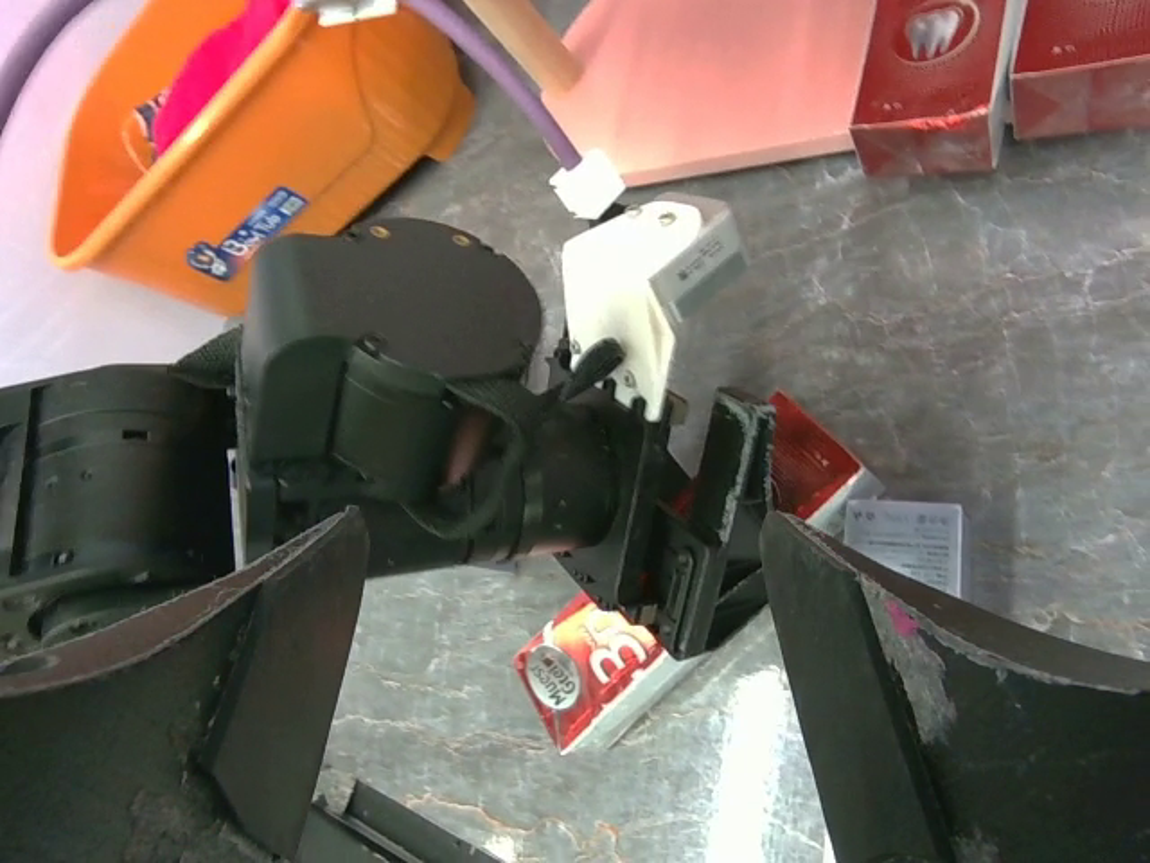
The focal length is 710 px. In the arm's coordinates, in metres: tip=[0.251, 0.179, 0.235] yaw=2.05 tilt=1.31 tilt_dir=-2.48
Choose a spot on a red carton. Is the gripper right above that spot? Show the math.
Red carton: pixel (931, 90)
Going straight down, the gripper lands at: (839, 630)
Gap right in the image ≈ 0.090 m
Gap up in the image ≈ 0.207 m
Image right, in the arm's axes = (cos(yaw), sin(yaw)) = (cos(2.05), sin(2.05)) = (-0.461, 0.887)
Image up, in the arm's axes = (-sin(yaw), cos(yaw)) = (-0.887, -0.461)
Move = gap right × image right + gap up × image up = 0.090 × (-0.461, 0.887) + 0.207 × (-0.887, -0.461) = (-0.225, -0.016) m
Target = tip + move = (0.251, 0.179) + (-0.225, -0.016) = (0.026, 0.163) m
Distance to move = √((-0.225)² + (-0.016)²) = 0.226 m
Lined up (within 0.02 m)? 0.226 ≥ 0.02, so no
